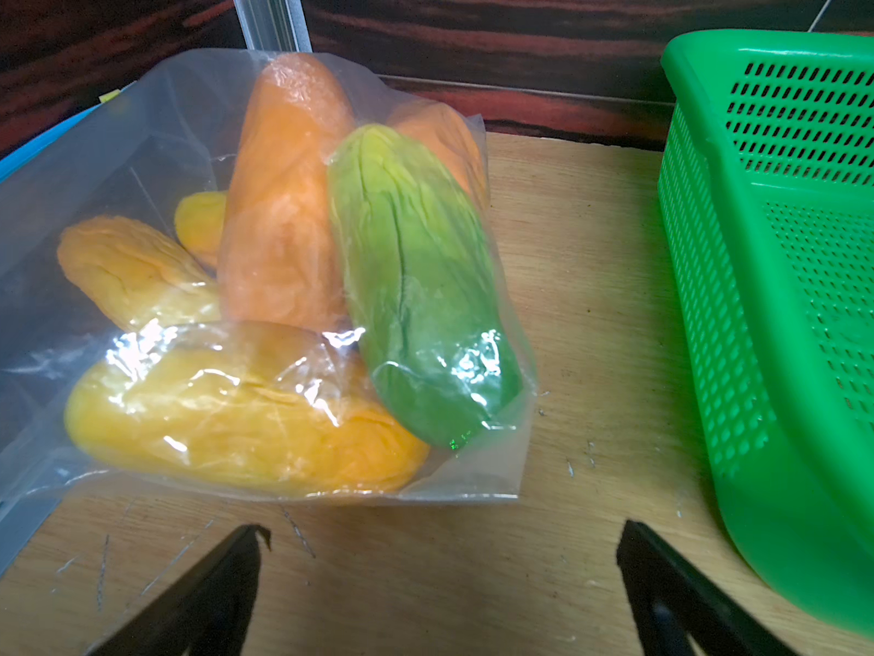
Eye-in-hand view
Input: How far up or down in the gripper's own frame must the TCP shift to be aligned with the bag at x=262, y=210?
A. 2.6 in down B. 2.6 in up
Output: B. 2.6 in up
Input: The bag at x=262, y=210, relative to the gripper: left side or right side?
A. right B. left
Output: B. left
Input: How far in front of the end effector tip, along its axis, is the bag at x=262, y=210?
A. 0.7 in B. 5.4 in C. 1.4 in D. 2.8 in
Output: D. 2.8 in
